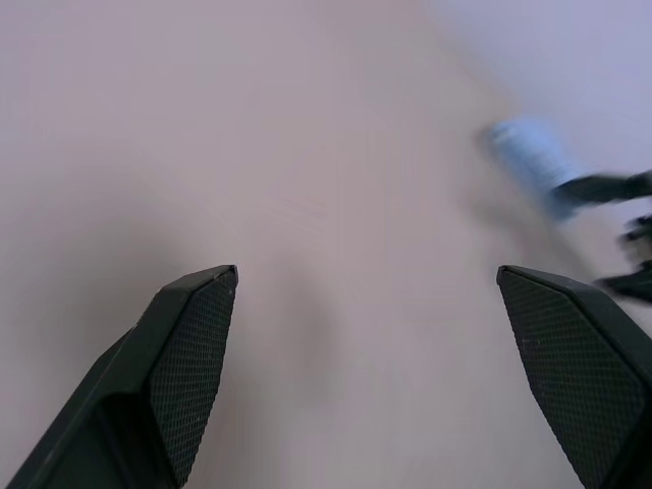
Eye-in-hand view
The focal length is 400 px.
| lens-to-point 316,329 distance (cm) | 18.3 |
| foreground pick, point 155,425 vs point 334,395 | point 155,425 |
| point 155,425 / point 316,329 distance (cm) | 12.6 |
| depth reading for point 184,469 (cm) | 6.9 |
